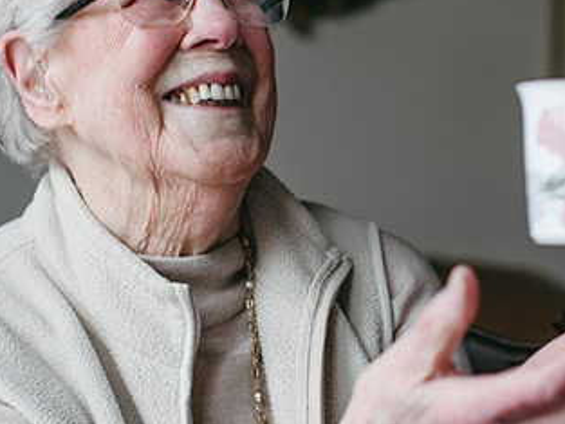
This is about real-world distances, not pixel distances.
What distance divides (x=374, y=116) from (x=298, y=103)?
21 cm

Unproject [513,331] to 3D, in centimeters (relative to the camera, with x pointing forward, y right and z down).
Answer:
(300, 56, 29)

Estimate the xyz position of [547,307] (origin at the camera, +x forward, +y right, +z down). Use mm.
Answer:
(3121, 665, 241)

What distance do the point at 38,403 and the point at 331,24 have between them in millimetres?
2021

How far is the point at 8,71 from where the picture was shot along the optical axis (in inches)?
55.0

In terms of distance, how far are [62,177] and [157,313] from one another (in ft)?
0.67

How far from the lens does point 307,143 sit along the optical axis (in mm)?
3045

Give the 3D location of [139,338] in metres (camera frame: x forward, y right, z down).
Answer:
(1.27, -0.14, 0.13)

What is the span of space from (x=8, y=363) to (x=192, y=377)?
0.19m

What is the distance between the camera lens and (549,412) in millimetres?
865

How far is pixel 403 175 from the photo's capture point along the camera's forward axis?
3.18 metres

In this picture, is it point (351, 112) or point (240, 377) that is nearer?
point (240, 377)

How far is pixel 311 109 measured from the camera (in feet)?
9.99

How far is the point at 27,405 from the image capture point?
1.16m

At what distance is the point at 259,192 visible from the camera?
4.71ft

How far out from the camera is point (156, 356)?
4.17 feet

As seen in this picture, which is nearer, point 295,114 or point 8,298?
point 8,298

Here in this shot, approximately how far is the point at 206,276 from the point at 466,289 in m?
0.55

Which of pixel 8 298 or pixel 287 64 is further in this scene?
pixel 287 64

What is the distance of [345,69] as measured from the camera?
3077 millimetres

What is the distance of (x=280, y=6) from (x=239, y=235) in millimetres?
261
